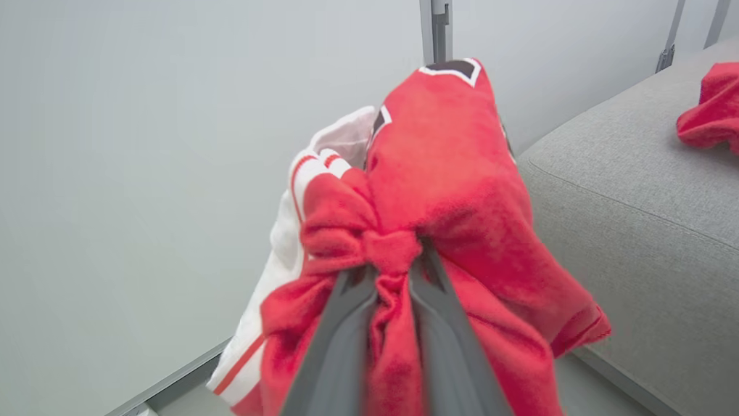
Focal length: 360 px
- closest to lens, the point at [629, 73] or the point at [501, 8]: the point at [501, 8]
- closest to lens, the point at [373, 245] or the point at [273, 122]: the point at [373, 245]
- depth of the point at [665, 392]: 14.5 inches
- distance camera to the point at [106, 161]: 17.6 inches
- depth reading for the point at [41, 172]: 16.3 inches
- Euclidean distance the point at [41, 172] to the point at [106, 161]: 2.5 inches
